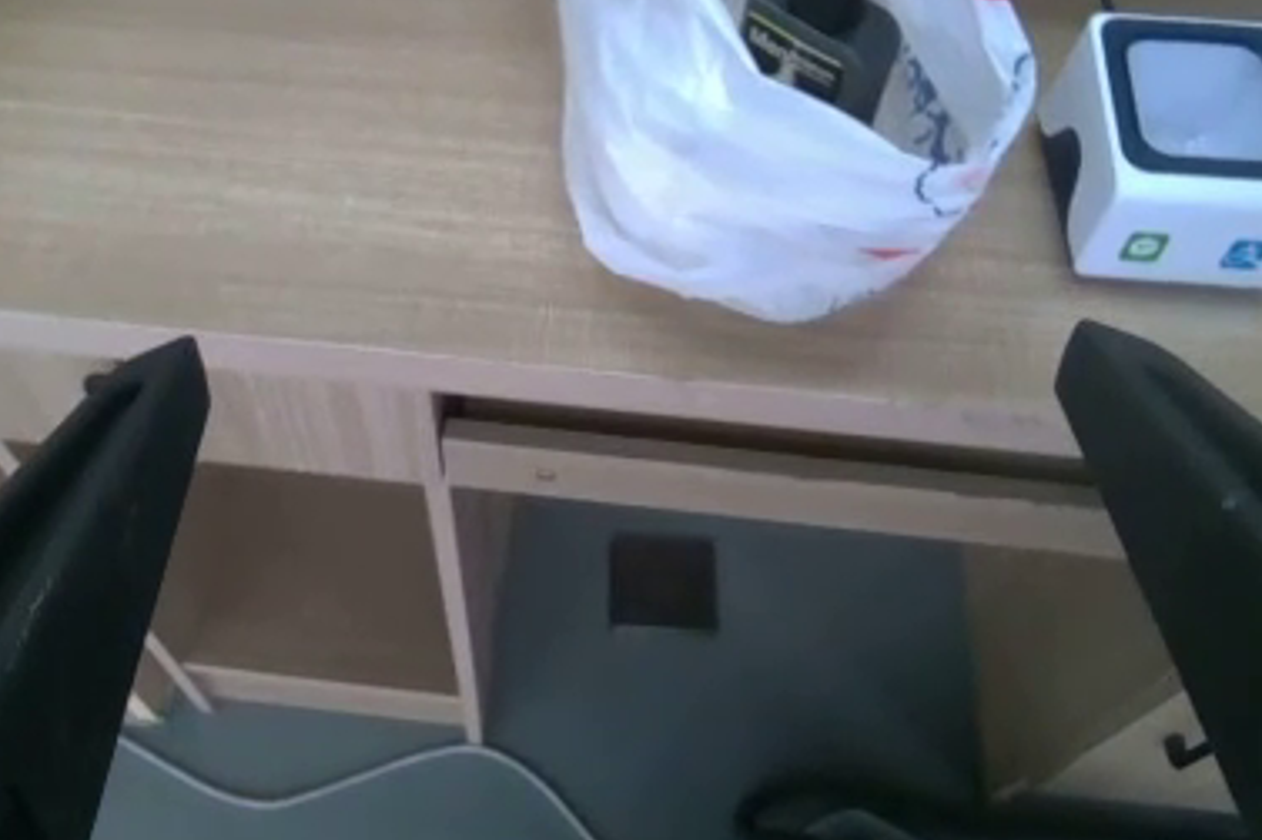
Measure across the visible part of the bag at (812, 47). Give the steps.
True size ≈ 19.1 cm
Edges: (568, 64), (1022, 33)
Size in the image = √((1022 − 568)² + (64 − 33)²) = 455 px
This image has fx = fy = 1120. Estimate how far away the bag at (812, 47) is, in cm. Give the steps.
Distance from the camera = focal length × true size / size in the image = 1120 × 19.1 / 455 = 47.0 cm
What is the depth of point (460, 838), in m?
1.054
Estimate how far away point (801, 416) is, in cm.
48.7
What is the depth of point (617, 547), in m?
1.220
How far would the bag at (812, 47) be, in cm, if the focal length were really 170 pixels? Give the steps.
Distance from the camera = focal length × true size / size in the image = 170 × 19.1 / 455 = 7.1 cm
